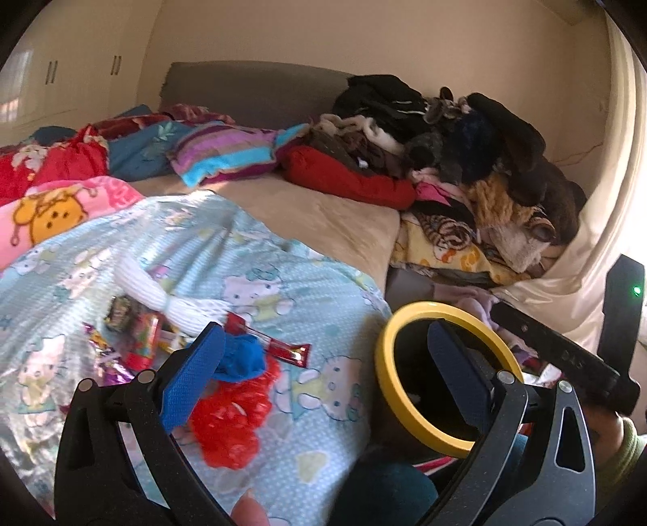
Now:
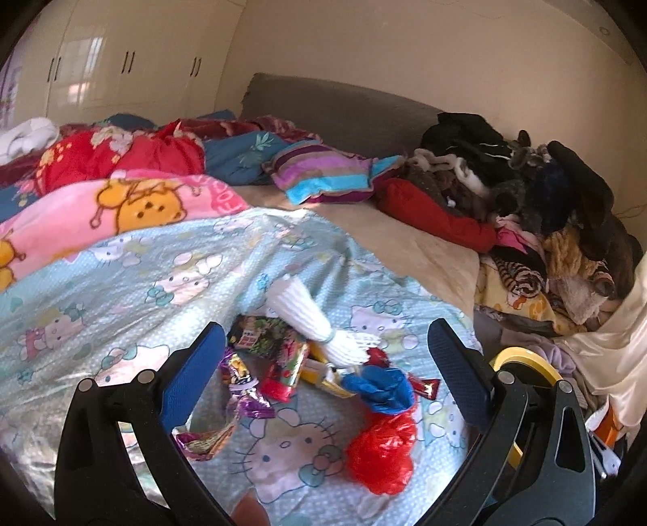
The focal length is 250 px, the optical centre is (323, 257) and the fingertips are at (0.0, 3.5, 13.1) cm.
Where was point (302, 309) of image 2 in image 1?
[134, 281]
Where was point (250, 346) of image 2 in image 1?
[117, 323]
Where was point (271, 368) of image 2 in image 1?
[131, 341]
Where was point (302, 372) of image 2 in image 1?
[158, 343]
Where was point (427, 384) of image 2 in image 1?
[294, 350]
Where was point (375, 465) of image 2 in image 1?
[207, 435]
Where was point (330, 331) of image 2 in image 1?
[164, 300]
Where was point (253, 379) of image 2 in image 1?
[115, 352]
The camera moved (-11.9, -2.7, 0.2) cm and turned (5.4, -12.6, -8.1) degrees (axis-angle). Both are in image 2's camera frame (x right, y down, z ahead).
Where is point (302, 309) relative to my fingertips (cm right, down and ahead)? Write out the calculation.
In image 1: (134, 281)
Lens distortion: too large to triangulate
Depth: about 21.4 cm
Right of the camera = (x - centre x) * depth / focal length = (302 - 323) * 21.4 / 250 = -1.8 cm
Down from the camera = (y - centre y) * depth / focal length = (309 - 257) * 21.4 / 250 = 4.5 cm
From the fingertips = (right, down, depth) - fingertips = (-1.8, 4.5, 21.4) - (0.0, 3.5, 13.1) = (-1.8, 1.0, 8.3) cm
If I closed now, would that point be between the fingertips? no
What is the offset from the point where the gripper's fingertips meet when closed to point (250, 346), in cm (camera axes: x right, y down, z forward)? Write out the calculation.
In image 1: (117, 323)
Lens distortion: too large to triangulate
Depth: about 24.1 cm
Right of the camera: about -7.5 cm
Down from the camera: about 9.2 cm
From the fingertips = (right, down, depth) - fingertips = (-7.5, 9.2, 24.1) - (0.0, 3.5, 13.1) = (-7.5, 5.7, 11.0) cm
If I closed now, would that point be between the fingertips? no
